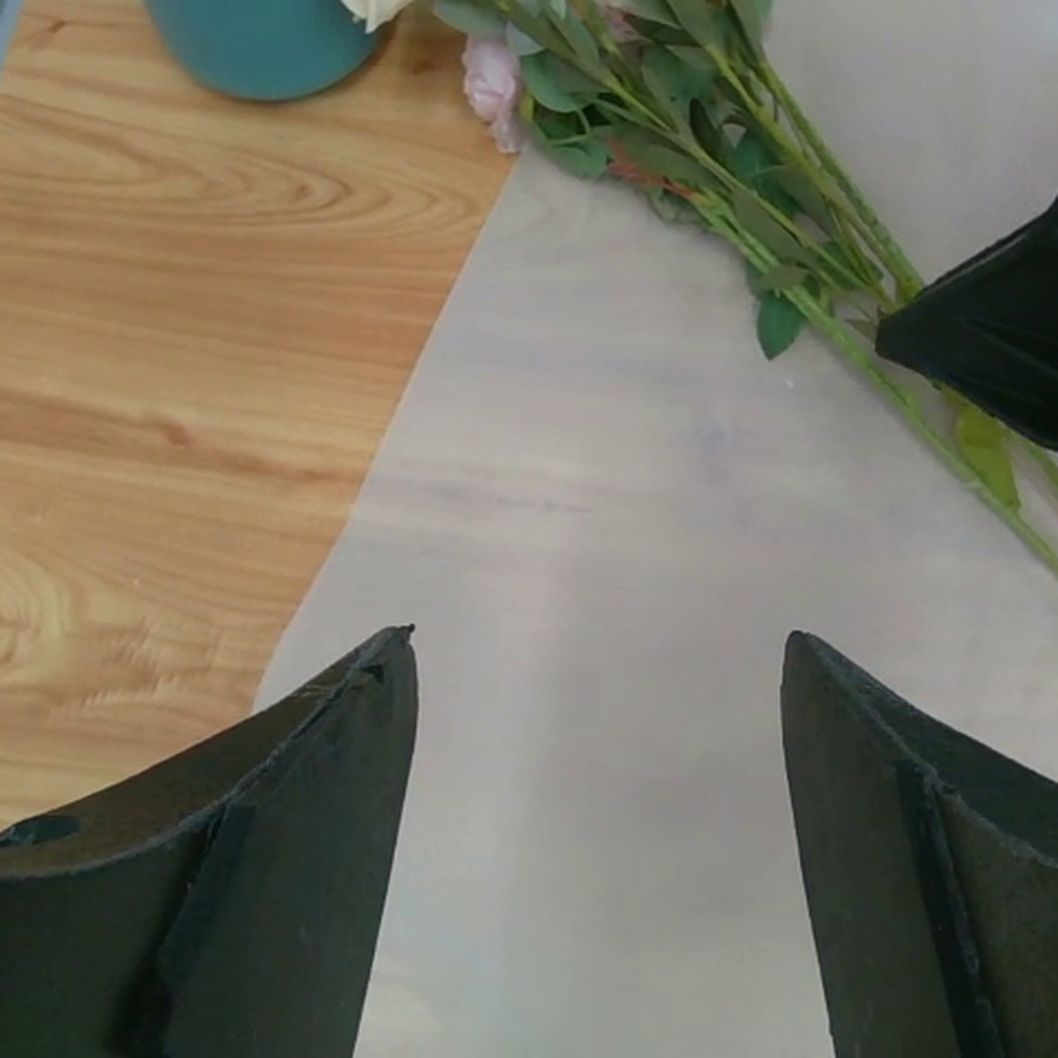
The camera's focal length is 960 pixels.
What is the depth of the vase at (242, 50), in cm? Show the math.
Physical span ≈ 8.1 cm
Opposite edges: (168, 50), (373, 50)
Span in the image = 373 - 168 = 205 px
Depth = focal length × physical span / span in the image = 960 × 8.1 / 205 = 37.9 cm
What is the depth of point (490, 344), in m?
0.383
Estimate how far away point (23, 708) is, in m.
0.347
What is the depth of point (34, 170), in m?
0.394
